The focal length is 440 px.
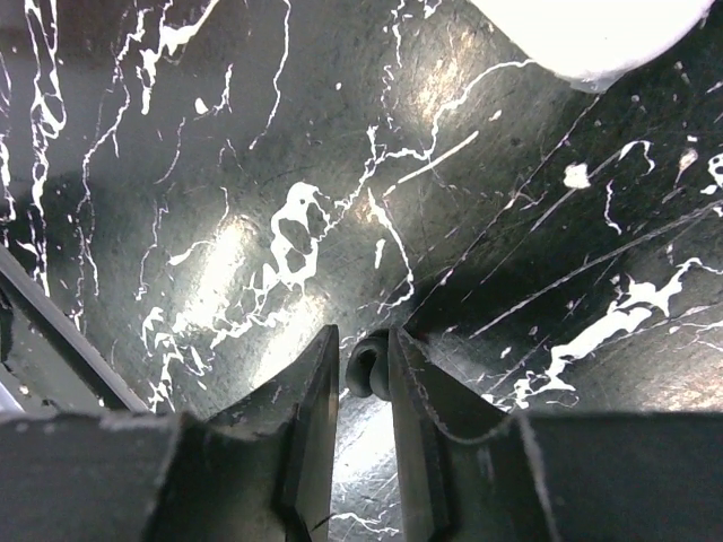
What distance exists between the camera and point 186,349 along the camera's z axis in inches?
9.07

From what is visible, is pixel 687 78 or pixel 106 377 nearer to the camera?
pixel 687 78

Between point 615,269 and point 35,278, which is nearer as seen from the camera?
point 615,269

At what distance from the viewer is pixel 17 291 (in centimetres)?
31.8

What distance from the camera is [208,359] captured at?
0.224 metres

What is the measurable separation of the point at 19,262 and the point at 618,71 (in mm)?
360

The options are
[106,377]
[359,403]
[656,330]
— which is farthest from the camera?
[106,377]

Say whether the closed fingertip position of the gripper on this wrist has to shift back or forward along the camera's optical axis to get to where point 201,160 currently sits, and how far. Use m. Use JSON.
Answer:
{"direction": "forward", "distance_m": 0.029}

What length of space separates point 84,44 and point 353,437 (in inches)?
8.14

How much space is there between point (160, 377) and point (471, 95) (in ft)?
0.748

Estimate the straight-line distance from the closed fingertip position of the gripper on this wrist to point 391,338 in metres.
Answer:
0.020

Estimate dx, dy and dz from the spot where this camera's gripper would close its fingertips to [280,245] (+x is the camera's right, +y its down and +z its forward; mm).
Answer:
(-31, -31, 23)

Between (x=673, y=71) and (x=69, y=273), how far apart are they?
30.7cm

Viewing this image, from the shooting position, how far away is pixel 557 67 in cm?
9.4

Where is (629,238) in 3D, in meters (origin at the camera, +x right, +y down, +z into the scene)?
(0.067, -0.009, 0.111)

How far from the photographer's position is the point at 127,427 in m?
0.034

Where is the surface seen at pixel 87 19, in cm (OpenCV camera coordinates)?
(-11.8, -10.8, 18.5)

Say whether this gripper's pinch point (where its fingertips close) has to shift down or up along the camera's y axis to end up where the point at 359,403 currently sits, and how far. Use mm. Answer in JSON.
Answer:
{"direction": "down", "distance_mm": 32}

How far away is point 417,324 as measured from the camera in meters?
0.153

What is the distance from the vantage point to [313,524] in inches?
2.80

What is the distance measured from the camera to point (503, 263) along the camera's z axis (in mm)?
130

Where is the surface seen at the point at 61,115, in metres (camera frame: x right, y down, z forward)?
(-0.152, -0.080, 0.218)

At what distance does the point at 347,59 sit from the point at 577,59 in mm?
68

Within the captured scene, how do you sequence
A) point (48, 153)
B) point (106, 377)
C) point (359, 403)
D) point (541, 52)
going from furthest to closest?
point (106, 377) > point (48, 153) > point (359, 403) > point (541, 52)

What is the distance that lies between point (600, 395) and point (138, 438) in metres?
0.130

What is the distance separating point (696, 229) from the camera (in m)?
0.103
